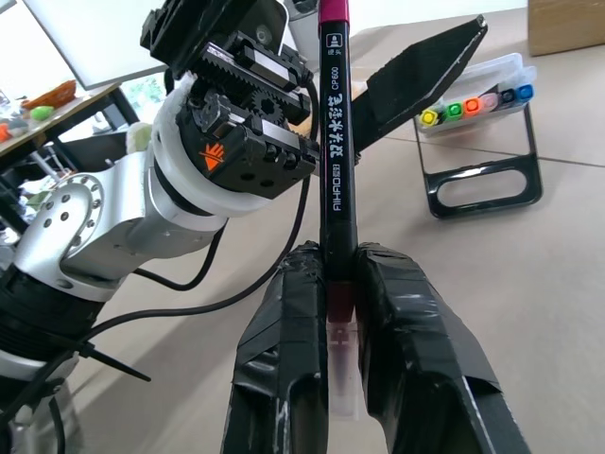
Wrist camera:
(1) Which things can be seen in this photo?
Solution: There is a robot arm with a black gripper, a marker held in black jaws, a clear case of colourful markers with a black handle, and part of a cardboard box.
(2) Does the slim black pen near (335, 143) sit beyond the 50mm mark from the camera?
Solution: yes
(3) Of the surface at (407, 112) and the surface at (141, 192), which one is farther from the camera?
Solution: the surface at (141, 192)
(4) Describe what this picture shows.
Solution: A black gripper holds a marker upright over a pale surface, with another robot arm to the left and a case of coloured markers behind.
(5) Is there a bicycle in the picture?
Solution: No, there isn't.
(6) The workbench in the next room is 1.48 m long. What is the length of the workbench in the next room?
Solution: The workbench in the next room is 1.48 m long.
